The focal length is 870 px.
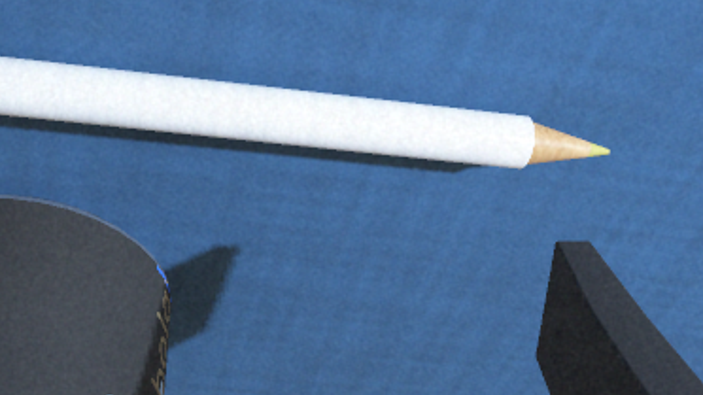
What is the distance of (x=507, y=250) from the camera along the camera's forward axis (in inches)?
7.87

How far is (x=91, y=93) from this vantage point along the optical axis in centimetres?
14.6

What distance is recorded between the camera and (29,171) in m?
0.170

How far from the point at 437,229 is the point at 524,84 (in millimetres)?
42

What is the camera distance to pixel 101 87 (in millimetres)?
146

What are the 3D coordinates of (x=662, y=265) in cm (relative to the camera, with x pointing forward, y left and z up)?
(20.8, -7.2, -1.6)

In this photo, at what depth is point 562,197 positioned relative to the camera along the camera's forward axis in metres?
0.188

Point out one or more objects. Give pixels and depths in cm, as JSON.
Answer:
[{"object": "can", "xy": [38, 384], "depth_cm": 14.5}, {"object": "pen", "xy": [229, 110], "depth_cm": 15.1}]

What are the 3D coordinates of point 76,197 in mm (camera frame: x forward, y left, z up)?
(177, 57, 0)

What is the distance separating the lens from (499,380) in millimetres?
243

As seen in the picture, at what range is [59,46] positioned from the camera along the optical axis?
0.487 feet

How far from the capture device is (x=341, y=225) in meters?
0.189

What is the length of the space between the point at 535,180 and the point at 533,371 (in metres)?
0.077
